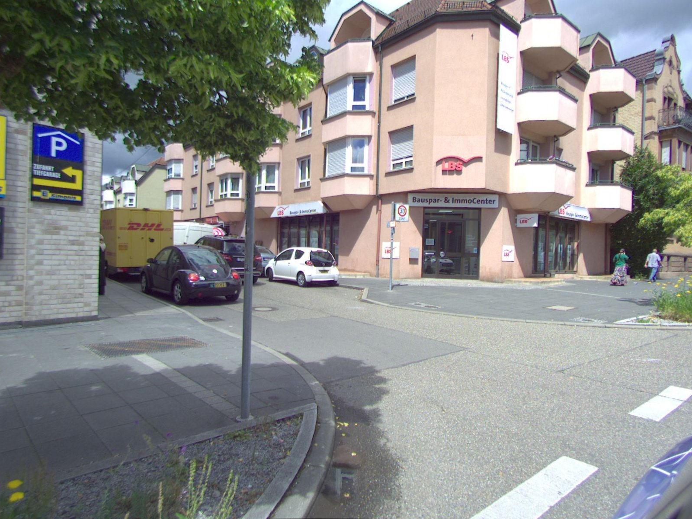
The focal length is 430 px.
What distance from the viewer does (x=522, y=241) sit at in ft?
61.9

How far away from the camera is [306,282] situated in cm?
1579

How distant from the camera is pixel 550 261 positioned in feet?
69.3

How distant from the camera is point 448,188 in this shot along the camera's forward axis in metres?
17.8

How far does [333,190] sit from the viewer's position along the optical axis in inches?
781

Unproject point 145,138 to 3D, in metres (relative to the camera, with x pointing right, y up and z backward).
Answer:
(-1.18, 0.69, -2.44)

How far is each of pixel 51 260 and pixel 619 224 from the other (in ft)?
86.4

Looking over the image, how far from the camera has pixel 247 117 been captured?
2178 mm

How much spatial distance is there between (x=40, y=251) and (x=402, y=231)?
44.6ft

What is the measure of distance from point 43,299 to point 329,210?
15356mm

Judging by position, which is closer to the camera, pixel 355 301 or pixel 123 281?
pixel 355 301

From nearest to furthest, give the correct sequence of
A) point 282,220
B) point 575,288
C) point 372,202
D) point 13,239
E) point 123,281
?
point 13,239 < point 123,281 < point 575,288 < point 372,202 < point 282,220

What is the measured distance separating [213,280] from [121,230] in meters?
6.37

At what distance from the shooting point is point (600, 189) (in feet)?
71.7

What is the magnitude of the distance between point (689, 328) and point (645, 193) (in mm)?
16541

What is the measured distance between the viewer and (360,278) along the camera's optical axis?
18204mm

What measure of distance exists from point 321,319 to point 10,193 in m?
6.06

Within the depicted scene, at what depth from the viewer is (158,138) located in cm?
247

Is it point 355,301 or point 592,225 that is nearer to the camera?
point 355,301

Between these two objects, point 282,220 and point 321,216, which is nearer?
point 321,216

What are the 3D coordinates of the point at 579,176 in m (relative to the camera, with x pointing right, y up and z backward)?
(11.55, 3.96, -22.01)

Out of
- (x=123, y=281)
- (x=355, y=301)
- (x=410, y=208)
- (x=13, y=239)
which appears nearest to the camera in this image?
(x=13, y=239)

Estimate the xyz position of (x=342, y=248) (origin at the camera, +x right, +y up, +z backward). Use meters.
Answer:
(-0.20, 0.51, -21.19)
